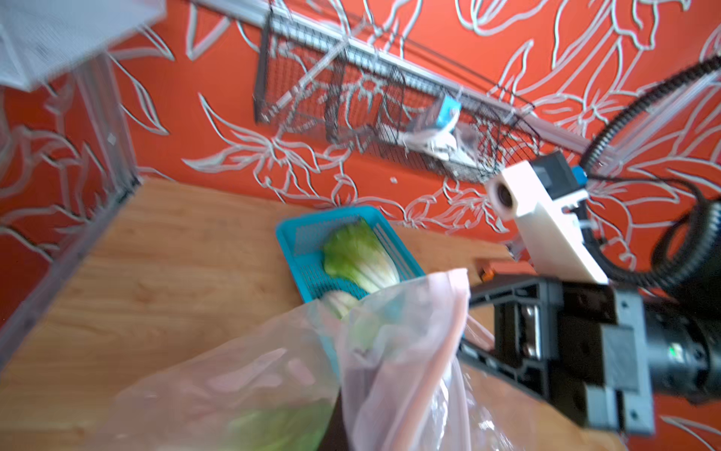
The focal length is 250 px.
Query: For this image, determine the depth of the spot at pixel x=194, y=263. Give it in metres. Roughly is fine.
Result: Roughly 0.49 metres.
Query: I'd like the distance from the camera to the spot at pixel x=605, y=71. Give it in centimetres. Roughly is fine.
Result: Looks like 55 centimetres.
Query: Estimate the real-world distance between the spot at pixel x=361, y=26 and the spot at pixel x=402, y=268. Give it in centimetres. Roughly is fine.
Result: Looks like 45 centimetres.
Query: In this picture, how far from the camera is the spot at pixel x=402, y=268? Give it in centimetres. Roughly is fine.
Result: The camera is 57 centimetres from the spot at pixel x=402, y=268.
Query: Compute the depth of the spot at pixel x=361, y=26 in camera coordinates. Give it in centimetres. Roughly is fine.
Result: Looks like 44 centimetres.
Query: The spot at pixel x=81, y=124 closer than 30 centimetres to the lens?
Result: No.
